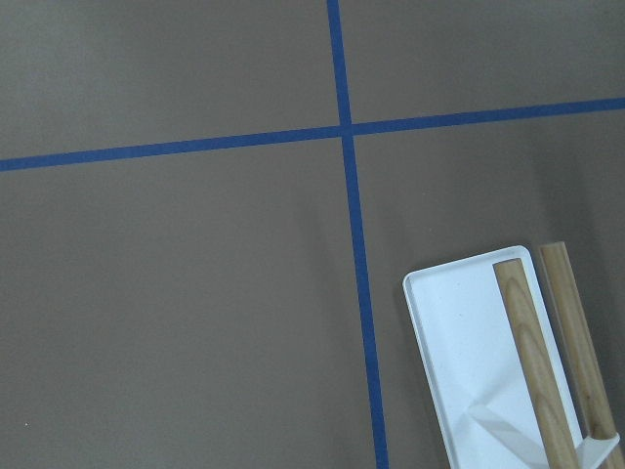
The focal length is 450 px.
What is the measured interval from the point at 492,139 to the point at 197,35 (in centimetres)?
26.7

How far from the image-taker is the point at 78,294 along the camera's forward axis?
0.38 meters

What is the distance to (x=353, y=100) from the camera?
0.39 m

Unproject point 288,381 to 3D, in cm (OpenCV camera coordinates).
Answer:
(-2.0, 11.7, 36.9)

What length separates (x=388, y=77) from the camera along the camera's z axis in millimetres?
387

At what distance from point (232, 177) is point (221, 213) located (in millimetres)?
32

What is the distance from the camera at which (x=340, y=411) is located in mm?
367

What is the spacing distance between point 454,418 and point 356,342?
0.10 metres

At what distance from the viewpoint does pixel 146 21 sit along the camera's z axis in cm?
39.3

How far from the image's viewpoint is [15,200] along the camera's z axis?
0.38 meters

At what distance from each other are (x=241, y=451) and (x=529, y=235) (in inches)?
11.58

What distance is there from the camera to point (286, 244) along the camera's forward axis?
1.239 feet

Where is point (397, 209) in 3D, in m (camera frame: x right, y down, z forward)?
(0.071, -0.023, 0.379)

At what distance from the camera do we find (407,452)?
364 mm

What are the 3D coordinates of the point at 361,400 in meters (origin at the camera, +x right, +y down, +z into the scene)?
(0.040, 0.132, 0.368)

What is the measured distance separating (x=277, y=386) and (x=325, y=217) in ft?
0.47

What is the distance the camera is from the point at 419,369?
36.9 centimetres

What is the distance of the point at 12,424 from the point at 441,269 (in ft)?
1.23
